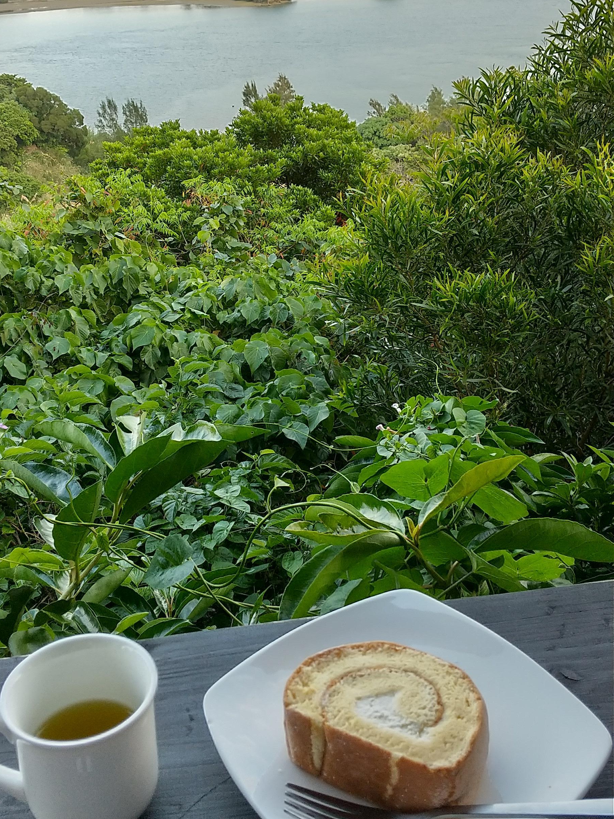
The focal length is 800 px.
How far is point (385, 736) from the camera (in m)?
0.360
